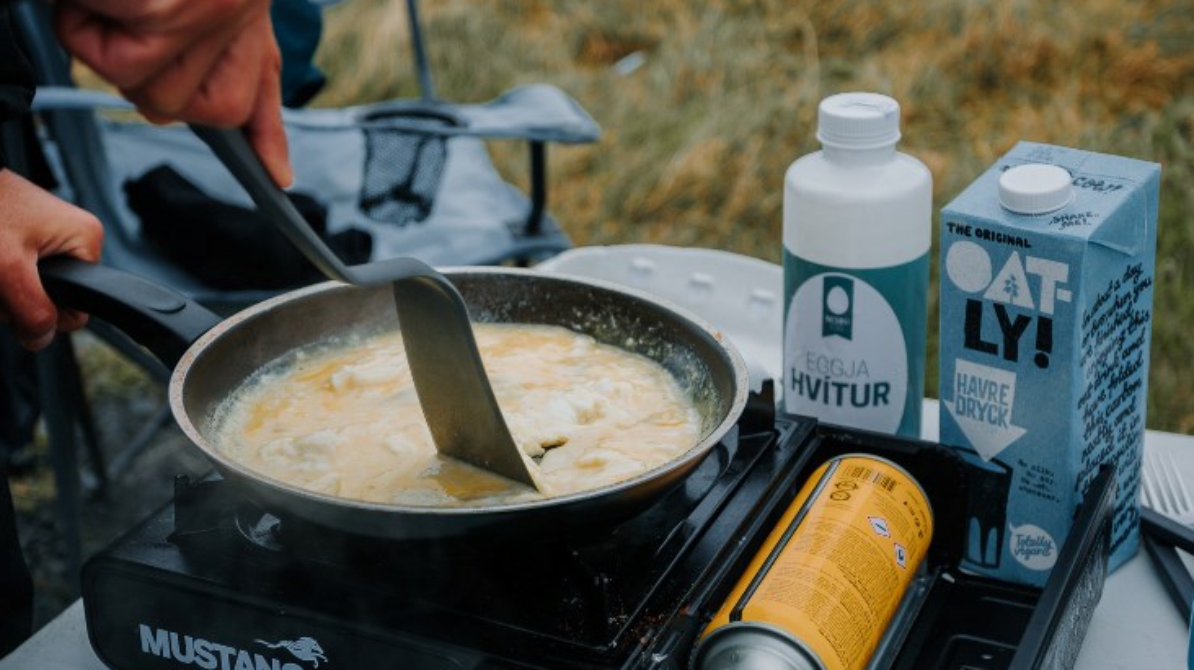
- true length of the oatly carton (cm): 18.9
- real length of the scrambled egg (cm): 21.8
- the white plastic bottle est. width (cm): 6.8
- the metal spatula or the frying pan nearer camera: metal spatula
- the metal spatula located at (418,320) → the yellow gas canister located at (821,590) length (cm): 19.8
